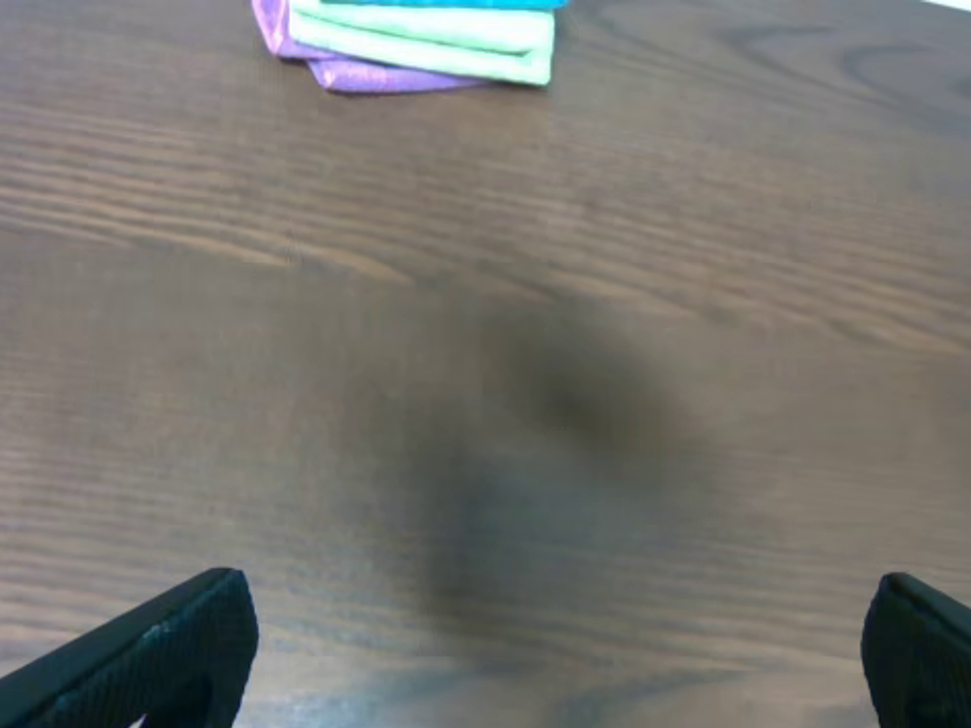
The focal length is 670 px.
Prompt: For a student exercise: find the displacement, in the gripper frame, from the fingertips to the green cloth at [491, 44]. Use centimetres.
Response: left 4 cm, up 7 cm, forward 36 cm

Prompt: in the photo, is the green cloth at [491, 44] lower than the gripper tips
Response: no

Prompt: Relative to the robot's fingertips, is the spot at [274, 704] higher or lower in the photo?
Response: lower

